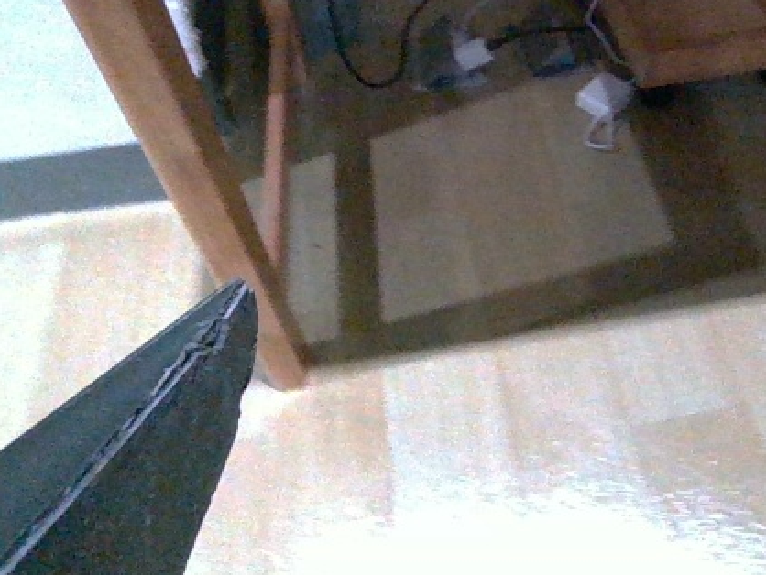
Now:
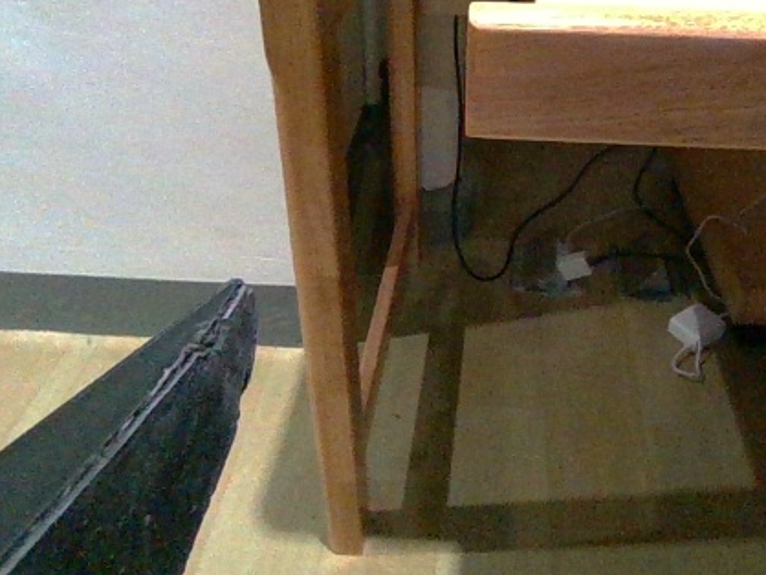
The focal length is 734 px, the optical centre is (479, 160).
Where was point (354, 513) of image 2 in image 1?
[289, 354]
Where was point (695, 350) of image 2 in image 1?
[606, 121]
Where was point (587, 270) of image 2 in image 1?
[487, 56]
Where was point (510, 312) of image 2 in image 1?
[414, 114]
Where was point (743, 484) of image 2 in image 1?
[663, 242]
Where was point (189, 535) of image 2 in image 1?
on the gripper
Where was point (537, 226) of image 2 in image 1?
[428, 15]
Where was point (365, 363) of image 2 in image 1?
[268, 206]
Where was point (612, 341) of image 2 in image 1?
[523, 126]
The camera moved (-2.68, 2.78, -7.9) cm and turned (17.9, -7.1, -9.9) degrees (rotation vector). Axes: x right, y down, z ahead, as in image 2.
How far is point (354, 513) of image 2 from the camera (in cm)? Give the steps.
Match in image 1: (289, 354)
Lens distortion: small
Corrected for the turn = (289, 354) rotated by (-17.9, 7.1, 9.9) degrees = (310, 586)
Shift in y = 586 - 513 = 73 px
Pixels from centre = 586 - 160 = 426 px
Depth = (focal length * move down - pixels from centre * move ahead) / shift = (734 * 2.78 - 426 * (-7.9)) / 73 = (2040.52 - (-3365.4)) / 73 = 5405.92 / 73 = 74.1 cm
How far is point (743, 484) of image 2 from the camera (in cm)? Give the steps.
Match in image 1: (663, 242)
Lens distortion: small
Corrected for the turn = (663, 242) rotated by (-17.9, 7.1, 9.9) degrees = (746, 544)
Shift in y = 544 - 484 = 60 px
Pixels from centre = 544 - 160 = 384 px
Depth = (focal length * move down - pixels from centre * move ahead) / shift = (734 * 2.78 - 384 * (-7.9)) / 60 = (2040.52 - (-3033.6)) / 60 = 5074.12 / 60 = 84.6 cm
